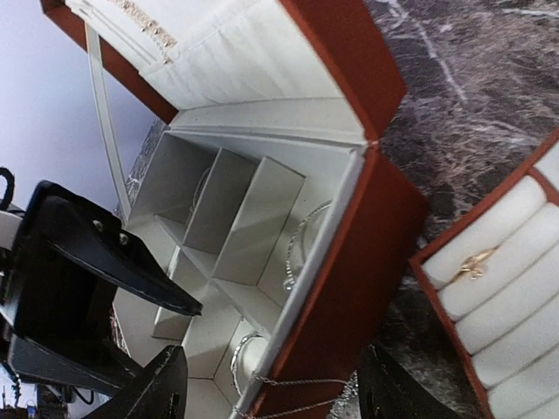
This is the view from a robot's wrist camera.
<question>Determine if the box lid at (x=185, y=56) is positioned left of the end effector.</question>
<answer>Yes</answer>
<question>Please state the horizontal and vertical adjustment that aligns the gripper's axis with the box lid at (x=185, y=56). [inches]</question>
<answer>left: 2.0, up: 4.0</answer>
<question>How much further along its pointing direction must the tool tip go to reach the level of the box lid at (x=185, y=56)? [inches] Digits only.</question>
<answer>4.5</answer>
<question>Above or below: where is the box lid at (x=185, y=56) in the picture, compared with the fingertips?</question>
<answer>Above</answer>
